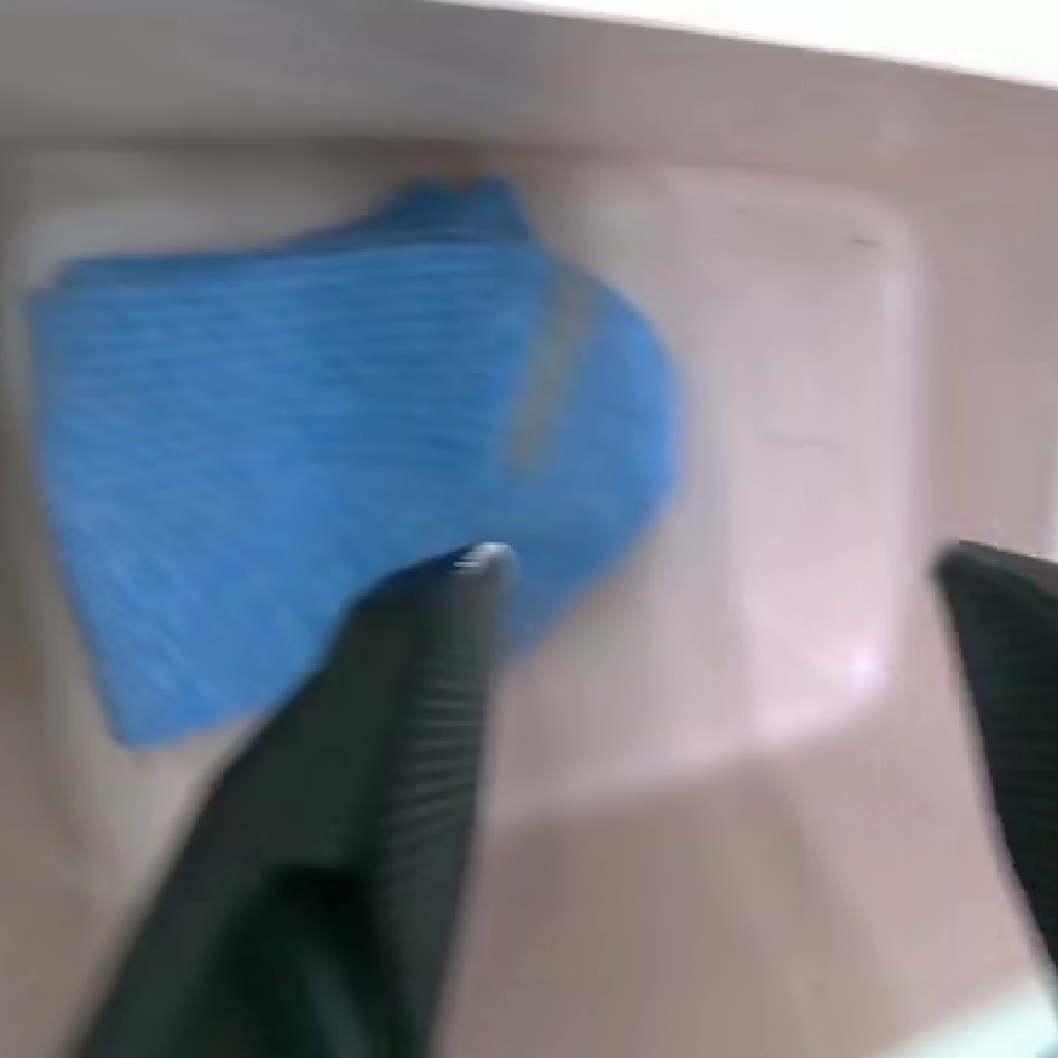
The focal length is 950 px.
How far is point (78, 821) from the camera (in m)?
0.168
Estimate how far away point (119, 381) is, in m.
0.140
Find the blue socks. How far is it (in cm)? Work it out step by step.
Pixel: (337, 451)
Endpoints: (51, 522), (665, 351)
Size in pixels = sqrt((665 - 51)**2 + (522 - 351)**2) = 637 px
Physical size ~ 11.2 cm
Depth = focal length * physical size / size in pixels = 950 * 11.2 / 637 = 16.7 cm
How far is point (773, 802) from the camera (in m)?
0.223
